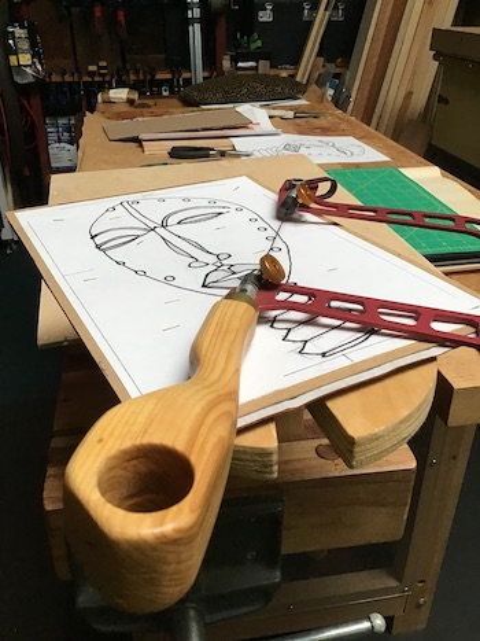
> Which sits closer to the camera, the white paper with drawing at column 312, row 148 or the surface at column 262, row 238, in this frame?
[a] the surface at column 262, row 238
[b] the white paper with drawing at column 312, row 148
[a]
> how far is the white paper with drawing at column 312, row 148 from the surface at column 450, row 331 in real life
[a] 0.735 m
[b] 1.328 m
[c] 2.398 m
[a]
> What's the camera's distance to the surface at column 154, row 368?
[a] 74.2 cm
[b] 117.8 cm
[a]
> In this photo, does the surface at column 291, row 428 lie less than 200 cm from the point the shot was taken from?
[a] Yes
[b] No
[a]
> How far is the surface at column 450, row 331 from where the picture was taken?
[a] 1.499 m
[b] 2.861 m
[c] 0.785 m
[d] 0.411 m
[c]
